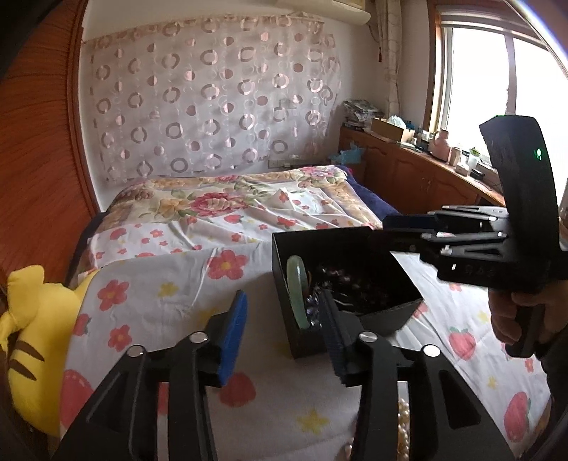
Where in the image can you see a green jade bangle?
(297, 279)

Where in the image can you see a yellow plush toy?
(32, 340)

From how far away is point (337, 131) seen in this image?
1.976m

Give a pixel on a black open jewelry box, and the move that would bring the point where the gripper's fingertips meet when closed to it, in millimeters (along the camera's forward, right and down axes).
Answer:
(376, 321), offset (39, 80, 35)

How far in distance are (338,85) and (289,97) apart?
0.528 meters

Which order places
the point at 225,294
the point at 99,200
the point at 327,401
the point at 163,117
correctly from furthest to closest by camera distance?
the point at 99,200
the point at 163,117
the point at 225,294
the point at 327,401

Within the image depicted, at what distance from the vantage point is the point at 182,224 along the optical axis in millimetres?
815

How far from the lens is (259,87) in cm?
152.6

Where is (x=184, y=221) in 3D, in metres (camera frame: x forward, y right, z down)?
(0.826, -0.404, -0.081)

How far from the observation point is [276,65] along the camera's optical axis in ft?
4.689

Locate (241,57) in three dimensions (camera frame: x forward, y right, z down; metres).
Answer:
(1.307, -0.347, -1.520)

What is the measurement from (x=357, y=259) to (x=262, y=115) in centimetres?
184.0

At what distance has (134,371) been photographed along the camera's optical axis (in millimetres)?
49

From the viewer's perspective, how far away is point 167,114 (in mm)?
1398

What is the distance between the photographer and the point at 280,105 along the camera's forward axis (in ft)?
5.498

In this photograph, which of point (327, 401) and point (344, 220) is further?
point (344, 220)

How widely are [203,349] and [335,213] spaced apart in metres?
0.885

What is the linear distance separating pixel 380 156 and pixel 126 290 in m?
1.876

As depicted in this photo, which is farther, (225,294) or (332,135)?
(332,135)

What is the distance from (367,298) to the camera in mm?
225

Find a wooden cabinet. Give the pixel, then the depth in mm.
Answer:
(419, 177), 1281 mm
